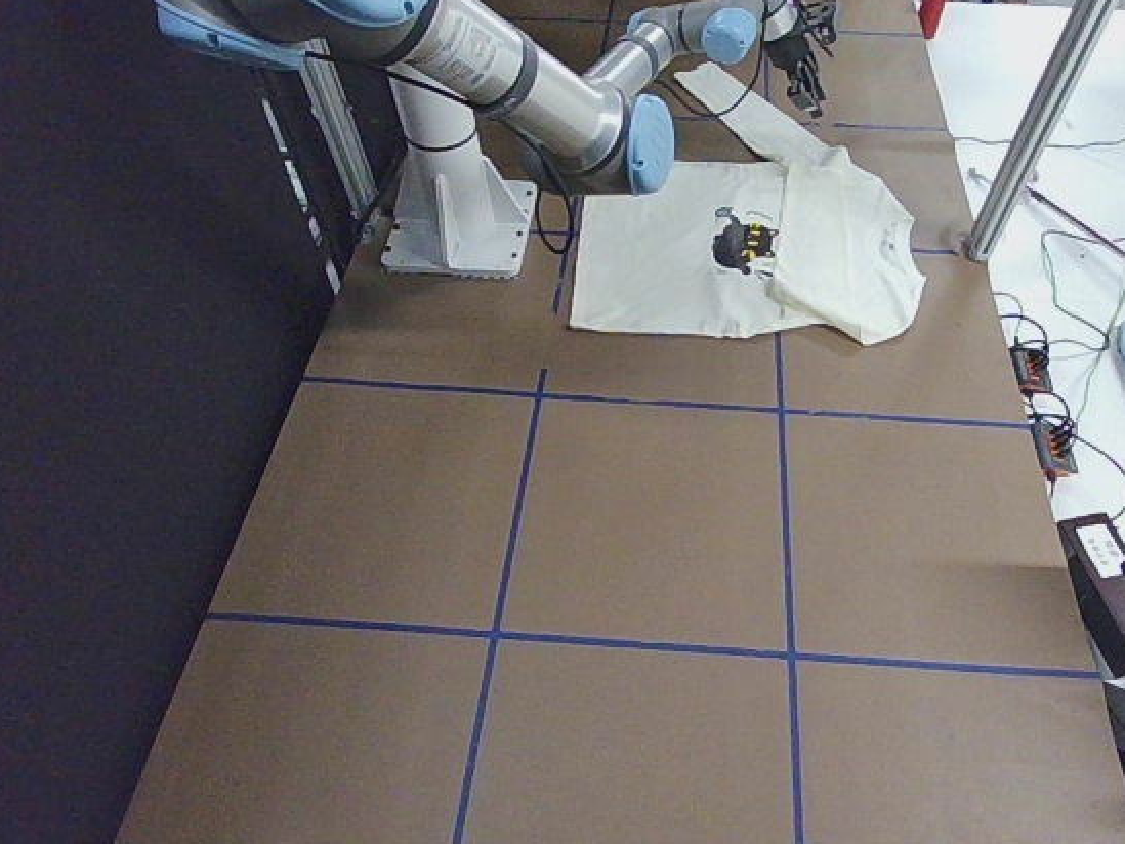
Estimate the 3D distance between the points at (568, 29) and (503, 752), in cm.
171.9
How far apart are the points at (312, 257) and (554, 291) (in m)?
0.444
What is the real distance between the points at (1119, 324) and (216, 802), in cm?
166.7
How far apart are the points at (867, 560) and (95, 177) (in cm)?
106.5
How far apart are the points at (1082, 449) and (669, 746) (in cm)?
89.8
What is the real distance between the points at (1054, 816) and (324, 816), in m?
0.863
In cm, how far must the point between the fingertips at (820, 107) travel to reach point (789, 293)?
36.6
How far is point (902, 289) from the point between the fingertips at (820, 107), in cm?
37.3
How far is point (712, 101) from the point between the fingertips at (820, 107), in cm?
39.5
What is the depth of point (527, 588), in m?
1.059
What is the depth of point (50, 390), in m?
0.794
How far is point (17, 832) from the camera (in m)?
0.791
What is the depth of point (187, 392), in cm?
103.2
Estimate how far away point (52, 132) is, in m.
0.762
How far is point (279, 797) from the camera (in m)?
0.908
